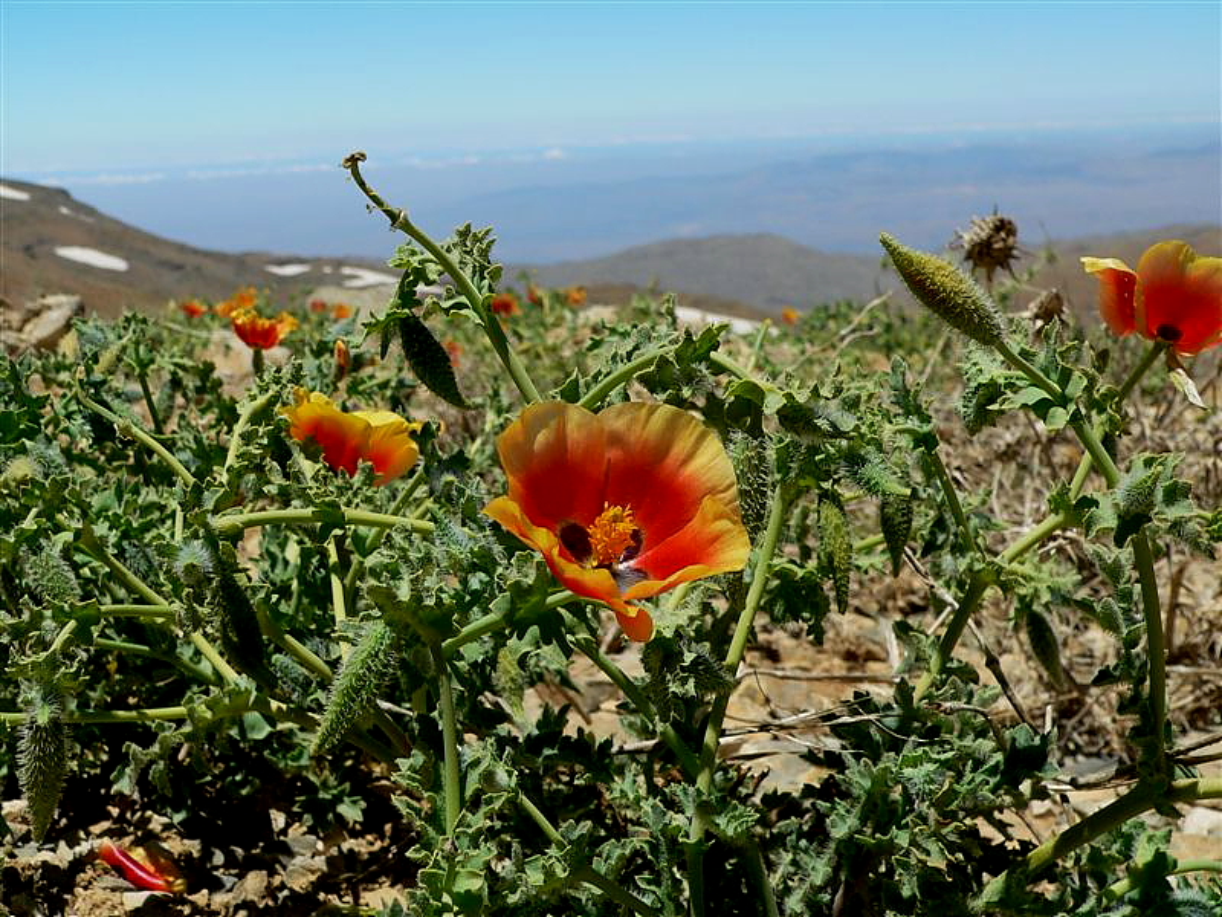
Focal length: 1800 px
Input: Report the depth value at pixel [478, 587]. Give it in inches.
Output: 14.9 in
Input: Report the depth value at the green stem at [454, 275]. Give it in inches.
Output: 16.2 in
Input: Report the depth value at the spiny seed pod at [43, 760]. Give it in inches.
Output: 16.0 in
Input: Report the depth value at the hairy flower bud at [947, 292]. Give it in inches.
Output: 15.7 in
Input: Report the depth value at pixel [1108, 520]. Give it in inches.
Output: 14.7 in
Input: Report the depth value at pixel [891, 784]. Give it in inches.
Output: 16.3 in
